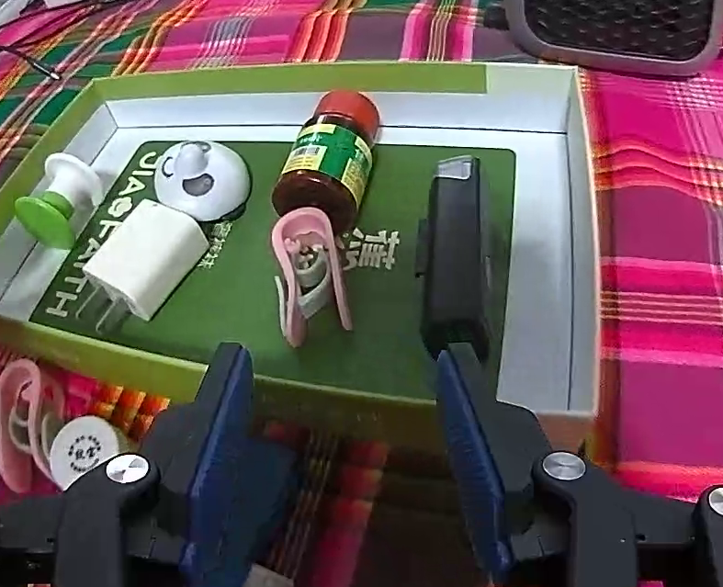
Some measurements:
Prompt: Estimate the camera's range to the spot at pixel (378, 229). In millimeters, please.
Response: 211 mm

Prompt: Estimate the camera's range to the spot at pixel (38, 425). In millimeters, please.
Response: 164 mm

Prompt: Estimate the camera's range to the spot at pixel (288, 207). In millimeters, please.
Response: 202 mm

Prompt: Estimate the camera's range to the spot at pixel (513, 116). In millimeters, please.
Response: 224 mm

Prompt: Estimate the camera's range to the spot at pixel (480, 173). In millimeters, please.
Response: 184 mm

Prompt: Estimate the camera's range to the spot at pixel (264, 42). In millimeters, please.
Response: 311 mm

